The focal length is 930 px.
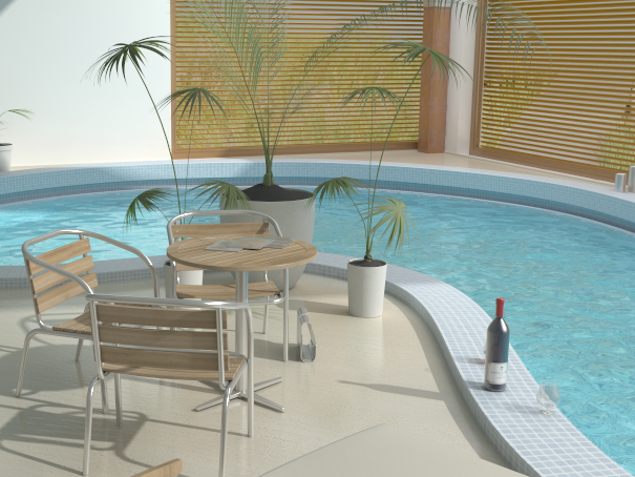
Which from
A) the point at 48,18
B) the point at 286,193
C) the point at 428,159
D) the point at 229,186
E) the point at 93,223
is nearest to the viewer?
the point at 229,186

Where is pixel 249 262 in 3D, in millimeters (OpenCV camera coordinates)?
(-300, 103, 4070)

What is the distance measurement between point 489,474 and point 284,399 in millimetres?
1798

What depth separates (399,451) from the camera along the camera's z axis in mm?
2888

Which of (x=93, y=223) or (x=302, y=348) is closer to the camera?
(x=302, y=348)

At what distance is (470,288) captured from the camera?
7.57 metres

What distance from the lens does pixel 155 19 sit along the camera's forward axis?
12487 mm

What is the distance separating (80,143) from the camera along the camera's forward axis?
12363 mm

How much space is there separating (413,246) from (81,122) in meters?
5.47

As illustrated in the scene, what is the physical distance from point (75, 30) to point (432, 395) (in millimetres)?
9076

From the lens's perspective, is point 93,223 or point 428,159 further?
point 428,159

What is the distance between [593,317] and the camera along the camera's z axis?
6848mm

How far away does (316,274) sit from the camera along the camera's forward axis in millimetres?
6819

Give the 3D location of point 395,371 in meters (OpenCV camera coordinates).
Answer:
(0.40, 0.69, 4.87)

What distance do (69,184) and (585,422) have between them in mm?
8087

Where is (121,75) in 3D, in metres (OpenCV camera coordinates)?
(-2.66, -2.21, 12.43)

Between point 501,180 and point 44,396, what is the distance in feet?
26.8

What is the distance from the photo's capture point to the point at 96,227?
9614 millimetres

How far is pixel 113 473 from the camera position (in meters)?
3.62

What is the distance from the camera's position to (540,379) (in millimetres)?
5559

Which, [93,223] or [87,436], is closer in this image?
[87,436]

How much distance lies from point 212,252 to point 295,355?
1066 millimetres

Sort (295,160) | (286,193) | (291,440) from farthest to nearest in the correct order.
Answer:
(295,160), (286,193), (291,440)
